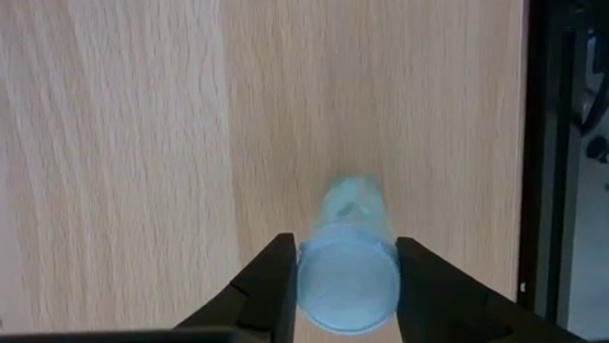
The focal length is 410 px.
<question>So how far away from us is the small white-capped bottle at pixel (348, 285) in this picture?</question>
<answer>0.09 metres</answer>
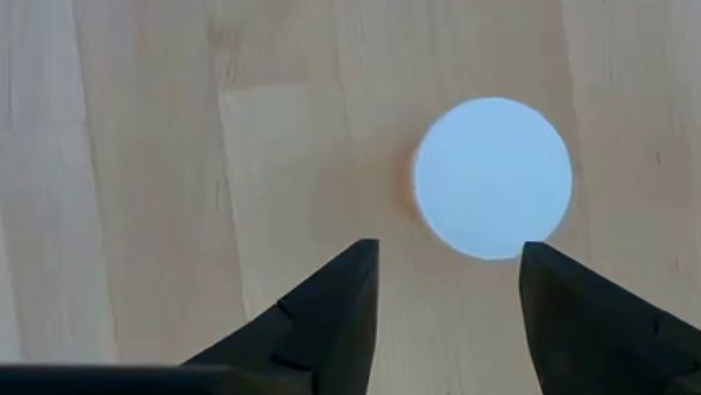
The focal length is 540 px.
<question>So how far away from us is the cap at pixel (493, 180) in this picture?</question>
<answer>0.14 metres</answer>
